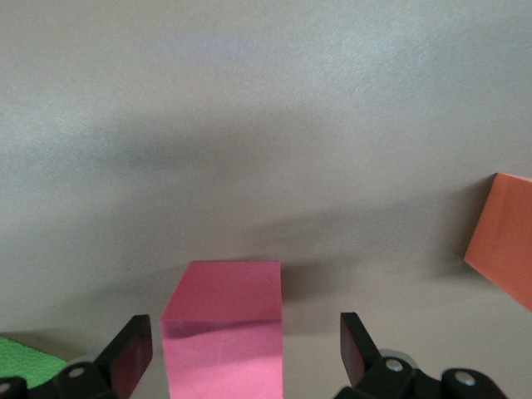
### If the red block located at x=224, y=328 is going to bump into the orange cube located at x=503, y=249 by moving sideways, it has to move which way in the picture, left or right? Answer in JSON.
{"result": "right"}

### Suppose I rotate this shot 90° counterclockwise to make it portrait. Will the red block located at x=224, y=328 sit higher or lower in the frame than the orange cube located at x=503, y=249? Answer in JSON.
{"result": "lower"}

